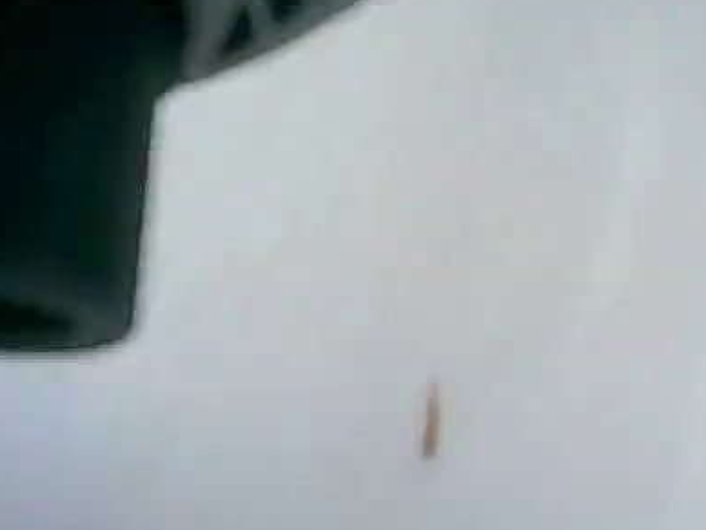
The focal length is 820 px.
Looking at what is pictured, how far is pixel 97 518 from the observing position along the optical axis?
0.077 metres

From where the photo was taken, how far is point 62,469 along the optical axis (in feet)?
0.253

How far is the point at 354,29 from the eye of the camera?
8.5 cm

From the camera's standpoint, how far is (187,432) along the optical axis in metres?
0.079

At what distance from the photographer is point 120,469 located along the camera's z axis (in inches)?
3.06

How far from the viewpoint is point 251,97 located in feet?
0.271

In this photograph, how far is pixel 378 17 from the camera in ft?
0.279

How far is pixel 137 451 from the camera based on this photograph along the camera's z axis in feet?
0.256

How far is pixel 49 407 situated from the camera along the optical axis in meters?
0.078
